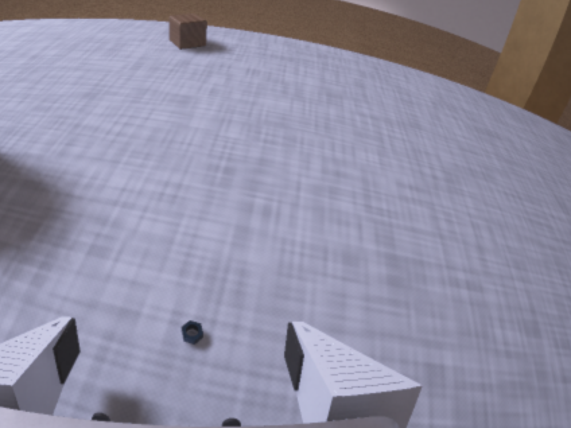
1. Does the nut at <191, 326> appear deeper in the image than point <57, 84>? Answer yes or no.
no
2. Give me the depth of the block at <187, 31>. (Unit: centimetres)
38.8cm
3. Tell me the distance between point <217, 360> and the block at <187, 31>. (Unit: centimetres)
35.8cm
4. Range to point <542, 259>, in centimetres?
27.1cm
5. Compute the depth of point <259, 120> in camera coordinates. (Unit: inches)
12.4in
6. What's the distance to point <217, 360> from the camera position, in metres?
0.168m
